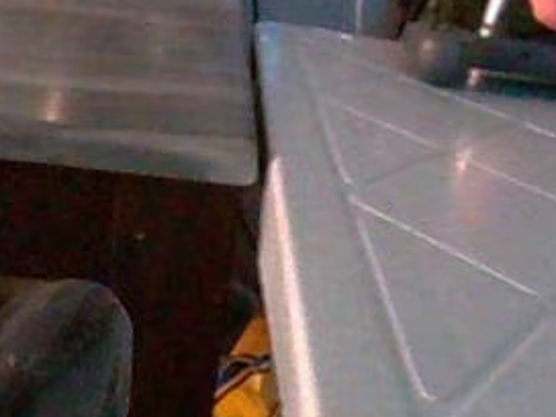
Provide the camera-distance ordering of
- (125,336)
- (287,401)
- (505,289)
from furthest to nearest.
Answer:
1. (505,289)
2. (287,401)
3. (125,336)

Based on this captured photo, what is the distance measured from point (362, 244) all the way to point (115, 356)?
226mm

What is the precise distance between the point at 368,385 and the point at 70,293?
149mm

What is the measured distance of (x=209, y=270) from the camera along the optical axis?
41.5 cm

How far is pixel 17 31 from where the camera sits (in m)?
0.504

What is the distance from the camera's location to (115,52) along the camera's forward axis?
497 millimetres

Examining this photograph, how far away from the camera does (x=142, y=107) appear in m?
0.416

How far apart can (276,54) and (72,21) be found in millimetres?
133

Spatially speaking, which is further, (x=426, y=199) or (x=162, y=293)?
(x=162, y=293)

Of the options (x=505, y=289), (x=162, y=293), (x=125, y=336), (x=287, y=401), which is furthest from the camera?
(x=162, y=293)

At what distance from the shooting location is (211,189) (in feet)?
1.263

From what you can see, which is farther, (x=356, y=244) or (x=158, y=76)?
(x=158, y=76)

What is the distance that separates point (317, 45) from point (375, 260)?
346 mm

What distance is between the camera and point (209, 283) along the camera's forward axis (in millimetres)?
419

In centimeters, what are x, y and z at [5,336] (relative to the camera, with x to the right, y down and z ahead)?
(-2.7, 1.3, 8.3)

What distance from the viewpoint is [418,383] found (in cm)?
23.3

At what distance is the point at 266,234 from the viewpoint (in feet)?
1.162

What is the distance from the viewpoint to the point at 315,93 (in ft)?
1.653

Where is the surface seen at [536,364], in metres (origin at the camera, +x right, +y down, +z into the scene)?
(0.080, 0.049, 0.249)

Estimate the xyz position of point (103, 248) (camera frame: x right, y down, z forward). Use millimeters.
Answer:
(-84, 20, 406)

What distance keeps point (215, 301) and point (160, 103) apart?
0.340 feet

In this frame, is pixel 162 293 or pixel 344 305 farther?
pixel 162 293

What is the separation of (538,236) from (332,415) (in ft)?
0.552
